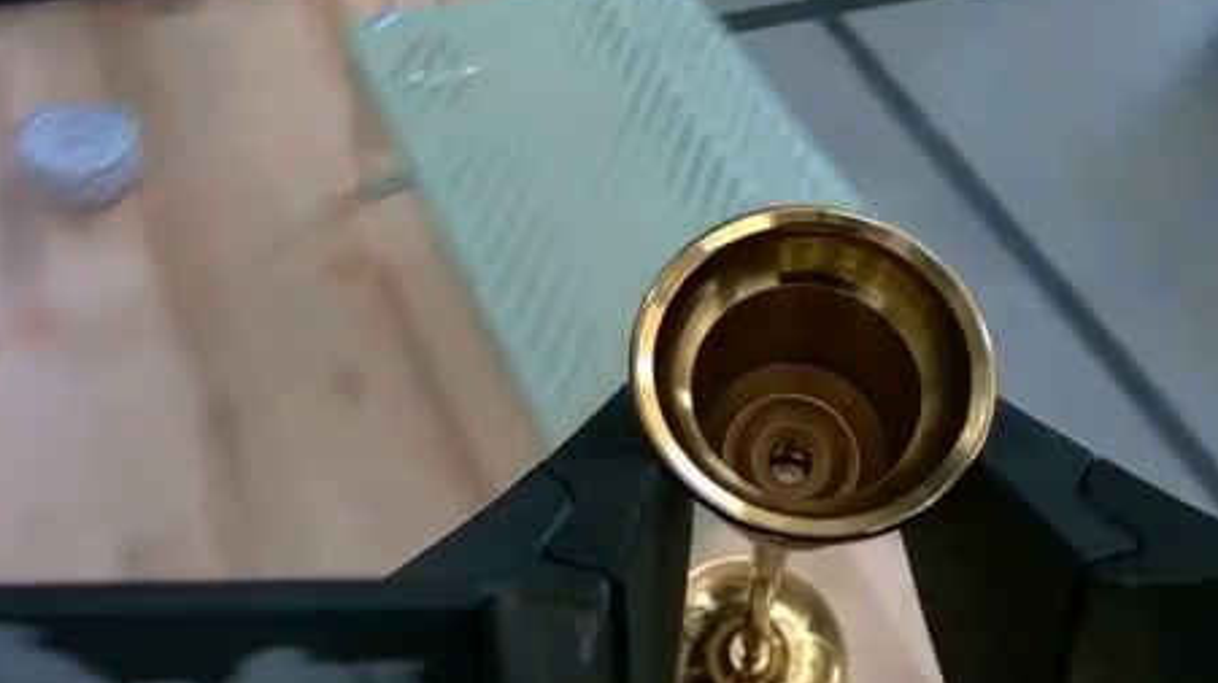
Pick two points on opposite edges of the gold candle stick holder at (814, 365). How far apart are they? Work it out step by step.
True span ≈ 2.6 cm
Opposite edges: (686, 486), (979, 452)
Span in the image = √((979 - 686)² + (486 - 452)²) = 295 px
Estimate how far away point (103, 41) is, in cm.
60.7
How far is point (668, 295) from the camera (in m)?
0.09
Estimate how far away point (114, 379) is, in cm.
47.6
